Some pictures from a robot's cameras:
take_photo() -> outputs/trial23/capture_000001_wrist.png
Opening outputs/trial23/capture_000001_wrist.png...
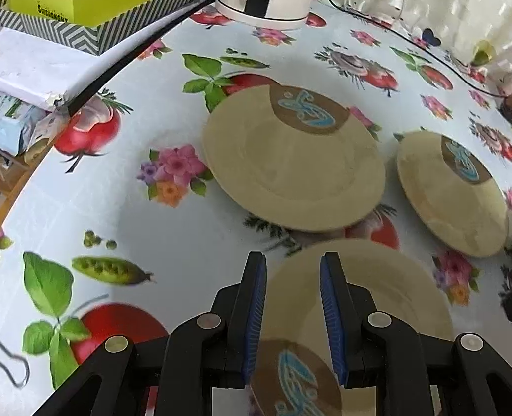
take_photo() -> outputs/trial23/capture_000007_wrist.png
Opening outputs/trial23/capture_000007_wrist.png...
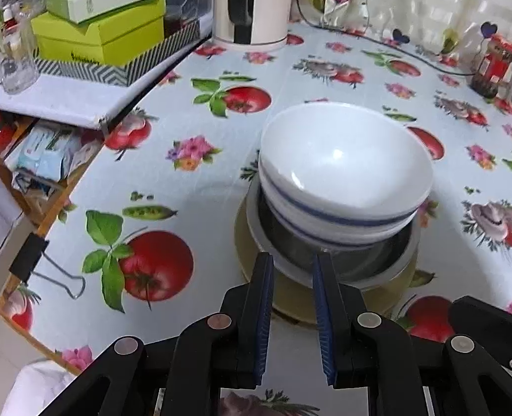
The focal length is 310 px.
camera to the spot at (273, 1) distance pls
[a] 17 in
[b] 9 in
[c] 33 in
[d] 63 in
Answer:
[a] 17 in
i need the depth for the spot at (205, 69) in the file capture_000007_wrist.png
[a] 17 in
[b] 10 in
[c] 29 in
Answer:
[a] 17 in
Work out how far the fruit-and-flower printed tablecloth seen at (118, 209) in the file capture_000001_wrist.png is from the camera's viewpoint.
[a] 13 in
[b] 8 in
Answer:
[b] 8 in
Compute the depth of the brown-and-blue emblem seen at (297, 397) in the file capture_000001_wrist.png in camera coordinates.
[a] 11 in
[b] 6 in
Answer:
[b] 6 in
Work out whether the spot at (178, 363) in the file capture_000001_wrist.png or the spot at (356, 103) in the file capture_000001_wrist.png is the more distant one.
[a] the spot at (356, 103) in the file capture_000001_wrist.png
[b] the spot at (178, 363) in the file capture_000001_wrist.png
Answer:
[a] the spot at (356, 103) in the file capture_000001_wrist.png
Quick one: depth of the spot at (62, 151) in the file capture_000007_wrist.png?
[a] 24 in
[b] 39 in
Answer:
[a] 24 in
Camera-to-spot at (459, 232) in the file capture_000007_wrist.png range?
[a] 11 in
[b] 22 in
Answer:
[a] 11 in
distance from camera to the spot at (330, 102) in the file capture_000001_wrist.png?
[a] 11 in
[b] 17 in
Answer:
[a] 11 in
